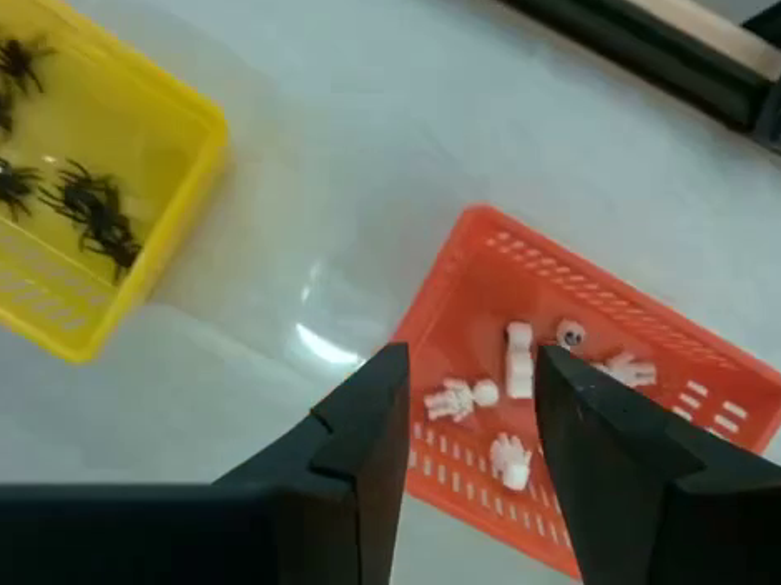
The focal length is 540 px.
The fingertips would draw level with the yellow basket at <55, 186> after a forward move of 15 cm.
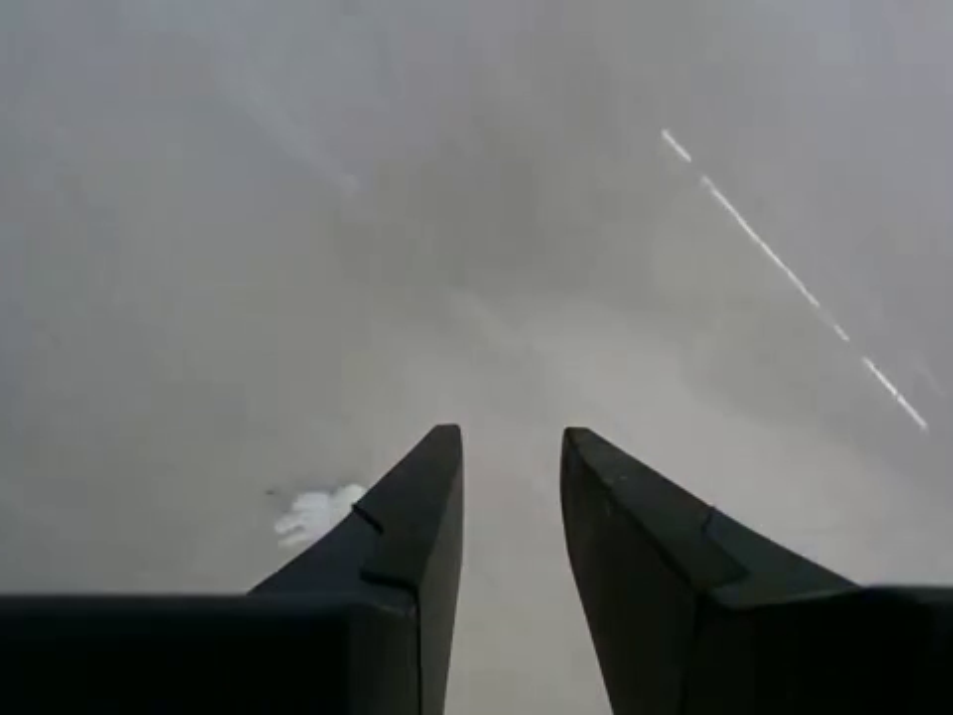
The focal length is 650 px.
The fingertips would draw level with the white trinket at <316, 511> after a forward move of 10 cm.
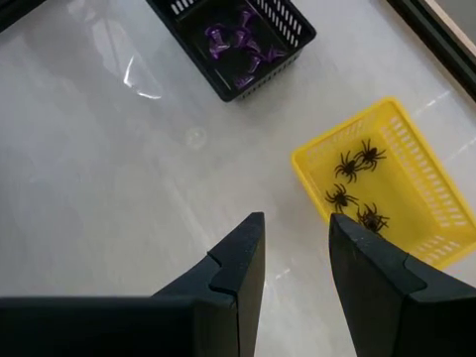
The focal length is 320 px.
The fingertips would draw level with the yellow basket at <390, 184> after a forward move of 21 cm.
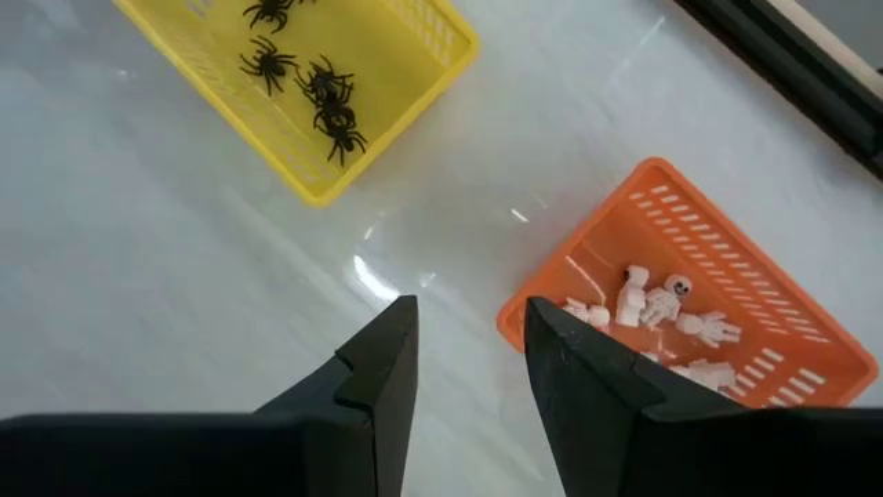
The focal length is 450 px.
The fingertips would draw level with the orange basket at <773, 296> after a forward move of 11 cm.
